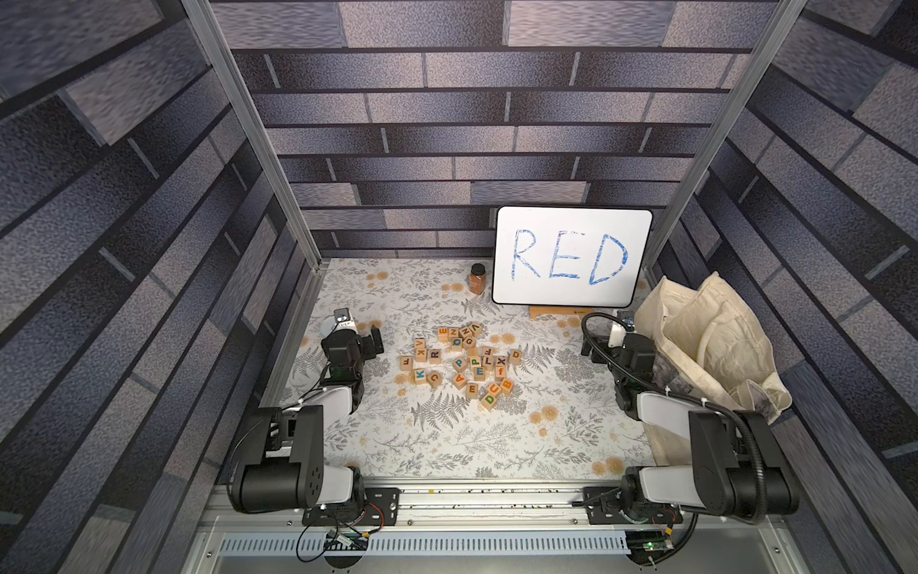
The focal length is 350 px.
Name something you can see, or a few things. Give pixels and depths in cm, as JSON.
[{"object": "wooden block letter D", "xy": [488, 401], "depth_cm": 88.1}, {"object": "wooden block letter G", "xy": [434, 378], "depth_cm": 91.9}, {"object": "white dry-erase board", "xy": [543, 256], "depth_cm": 98.0}, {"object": "brown spice jar", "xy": [477, 277], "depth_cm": 108.1}]
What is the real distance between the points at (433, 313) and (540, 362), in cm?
35.7
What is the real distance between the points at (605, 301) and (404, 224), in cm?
68.1
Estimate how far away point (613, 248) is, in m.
0.96
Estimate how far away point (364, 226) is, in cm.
116.8
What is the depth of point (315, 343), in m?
1.02
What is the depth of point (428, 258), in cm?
125.6
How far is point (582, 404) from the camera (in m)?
0.91
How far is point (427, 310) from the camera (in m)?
1.10
